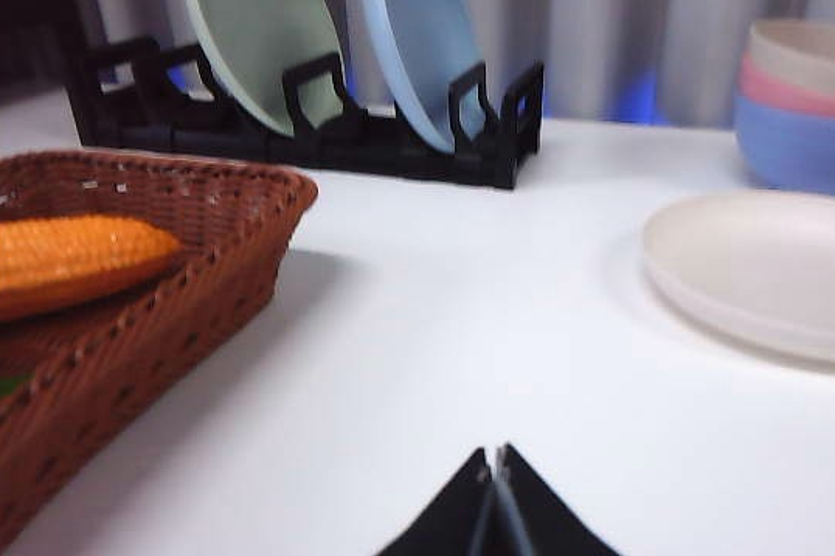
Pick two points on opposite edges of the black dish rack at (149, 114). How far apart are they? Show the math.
Actual span ~ 43.2 cm
Edges: (69, 96), (539, 126)
Span in the image = sqrt((539 - 69)**2 + (126 - 96)**2) = 471 px
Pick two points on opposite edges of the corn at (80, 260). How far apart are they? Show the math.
Actual span ~ 4.2 cm
Edges: (75, 218), (85, 300)
Span in the image = sqrt((85 - 75)**2 + (300 - 218)**2) = 83 px
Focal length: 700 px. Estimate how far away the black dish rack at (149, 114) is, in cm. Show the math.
Distance = focal length * actual span / span in the image = 700 * 43.2 / 471 = 64.2 cm
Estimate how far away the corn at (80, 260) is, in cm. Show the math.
Distance = focal length * actual span / span in the image = 700 * 4.2 / 83 = 35.4 cm
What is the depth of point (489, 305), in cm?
41.9
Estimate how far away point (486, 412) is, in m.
0.329
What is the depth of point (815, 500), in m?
0.285
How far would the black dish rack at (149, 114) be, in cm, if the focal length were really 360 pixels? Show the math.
Distance = focal length * actual span / span in the image = 360 * 43.2 / 471 = 33.0 cm
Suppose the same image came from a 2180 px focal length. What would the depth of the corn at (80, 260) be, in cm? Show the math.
Distance = focal length * actual span / span in the image = 2180 * 4.2 / 83 = 110.3 cm
